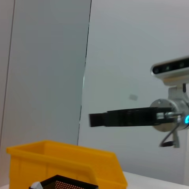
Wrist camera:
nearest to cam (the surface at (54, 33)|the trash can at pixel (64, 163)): the trash can at pixel (64, 163)
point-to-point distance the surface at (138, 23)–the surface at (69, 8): 0.275 meters
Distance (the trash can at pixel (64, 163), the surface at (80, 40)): 0.585 meters
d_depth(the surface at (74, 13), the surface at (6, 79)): 0.281 meters
